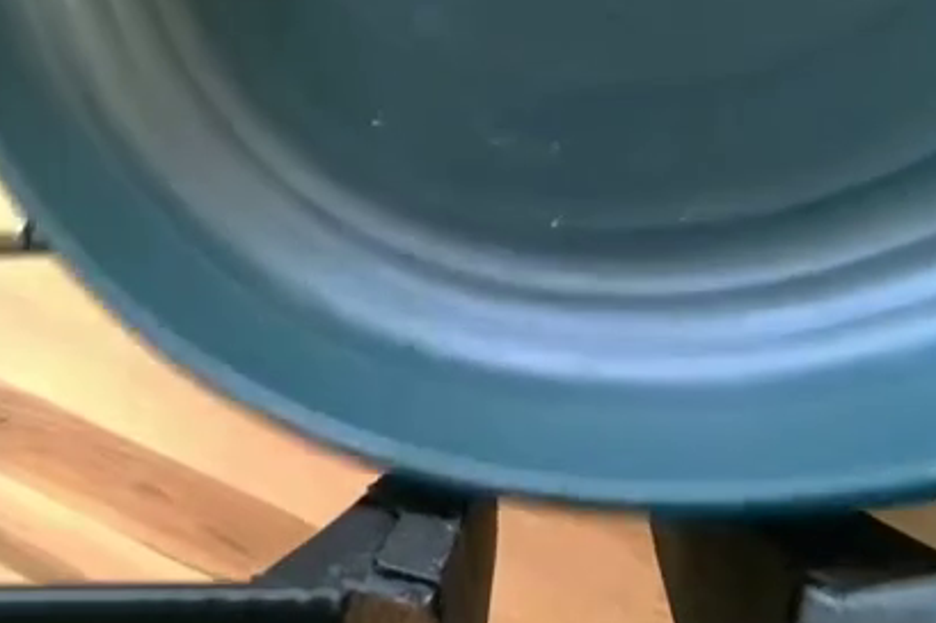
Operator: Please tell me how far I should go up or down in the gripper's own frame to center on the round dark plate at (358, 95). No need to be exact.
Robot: 4 centimetres up.
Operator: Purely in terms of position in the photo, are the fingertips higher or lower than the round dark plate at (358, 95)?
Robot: Lower.
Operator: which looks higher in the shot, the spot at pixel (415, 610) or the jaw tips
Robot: The jaw tips.
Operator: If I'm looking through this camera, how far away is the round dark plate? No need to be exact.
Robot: ~12 centimetres.
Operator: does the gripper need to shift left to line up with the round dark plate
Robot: Yes.
